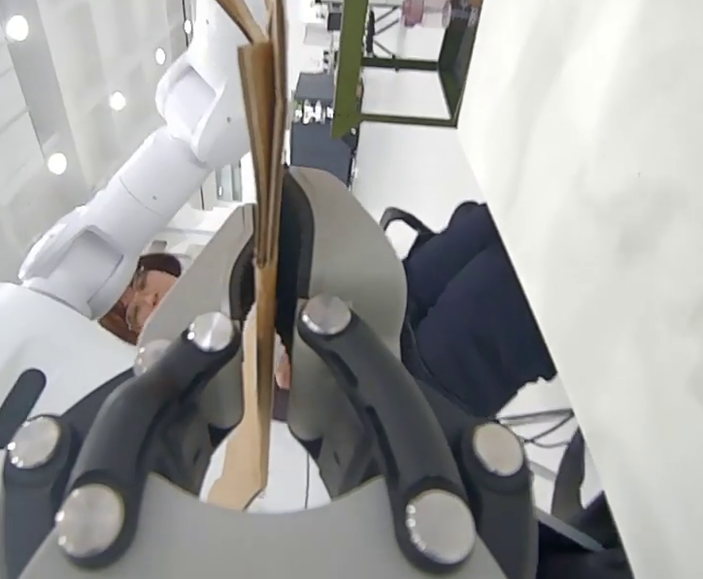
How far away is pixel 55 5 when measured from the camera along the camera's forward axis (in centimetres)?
420.4

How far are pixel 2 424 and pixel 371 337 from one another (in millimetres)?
401

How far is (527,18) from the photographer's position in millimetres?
444

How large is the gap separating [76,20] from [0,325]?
19.700ft

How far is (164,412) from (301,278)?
0.127 feet

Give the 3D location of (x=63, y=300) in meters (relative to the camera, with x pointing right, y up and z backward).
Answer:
(-0.351, -0.017, -0.528)

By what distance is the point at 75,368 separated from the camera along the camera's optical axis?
40.9 centimetres

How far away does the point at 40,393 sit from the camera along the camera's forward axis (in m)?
0.379

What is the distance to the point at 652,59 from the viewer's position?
0.281 metres

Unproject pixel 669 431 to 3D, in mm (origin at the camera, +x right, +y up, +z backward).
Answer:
(177, -79, -290)

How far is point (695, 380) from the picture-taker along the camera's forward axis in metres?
0.269

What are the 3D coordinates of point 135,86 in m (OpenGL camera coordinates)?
(-3.108, 2.874, -5.863)

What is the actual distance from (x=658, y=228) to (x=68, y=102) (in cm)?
617.8

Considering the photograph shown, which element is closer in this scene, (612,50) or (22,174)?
(612,50)

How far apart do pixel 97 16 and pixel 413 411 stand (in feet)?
21.795

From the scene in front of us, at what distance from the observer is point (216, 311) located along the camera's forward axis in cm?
9.2

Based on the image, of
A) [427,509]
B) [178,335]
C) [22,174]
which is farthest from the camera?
[22,174]

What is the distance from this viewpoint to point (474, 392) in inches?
33.61

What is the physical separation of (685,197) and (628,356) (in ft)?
0.364

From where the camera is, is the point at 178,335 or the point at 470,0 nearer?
the point at 178,335

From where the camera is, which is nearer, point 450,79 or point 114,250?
point 114,250

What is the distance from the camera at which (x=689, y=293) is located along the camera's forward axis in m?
0.270

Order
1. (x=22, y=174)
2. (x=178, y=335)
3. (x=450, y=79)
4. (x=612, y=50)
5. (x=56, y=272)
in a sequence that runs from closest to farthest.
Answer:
1. (x=178, y=335)
2. (x=612, y=50)
3. (x=56, y=272)
4. (x=450, y=79)
5. (x=22, y=174)
